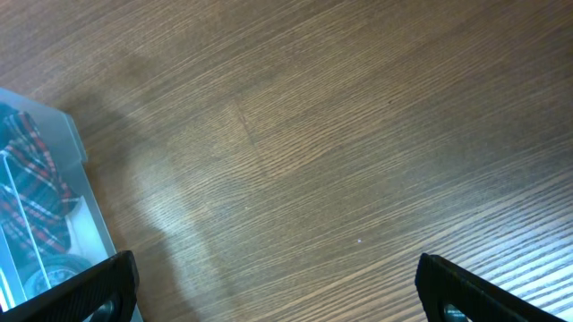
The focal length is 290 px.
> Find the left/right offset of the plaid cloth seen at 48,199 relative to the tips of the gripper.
Left: 229mm.
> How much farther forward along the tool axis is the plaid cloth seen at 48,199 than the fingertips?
164mm.
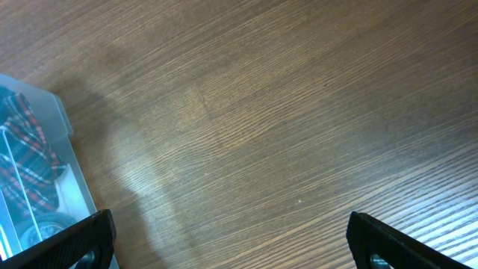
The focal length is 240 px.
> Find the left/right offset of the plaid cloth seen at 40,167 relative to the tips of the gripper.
Left: 229mm.
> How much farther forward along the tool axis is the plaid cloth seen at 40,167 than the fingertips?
164mm.
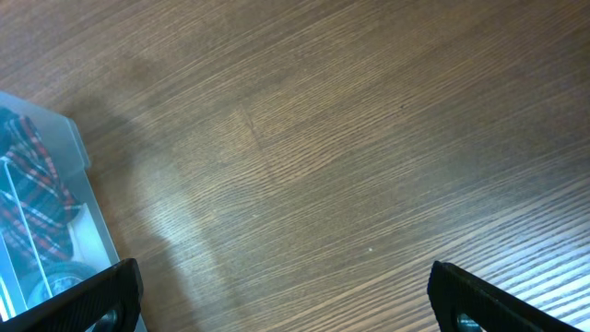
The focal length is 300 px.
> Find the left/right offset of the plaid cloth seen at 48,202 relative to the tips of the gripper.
Left: 229mm.
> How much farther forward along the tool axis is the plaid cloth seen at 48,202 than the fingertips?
164mm.
